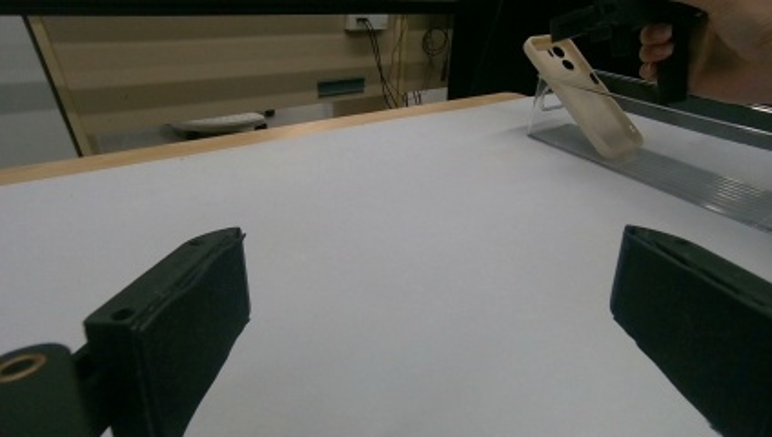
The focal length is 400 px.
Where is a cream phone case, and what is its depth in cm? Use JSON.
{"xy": [558, 60], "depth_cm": 46.9}
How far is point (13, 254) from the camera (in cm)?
25.0
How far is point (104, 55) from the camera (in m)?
1.135
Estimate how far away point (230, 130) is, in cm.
191.8
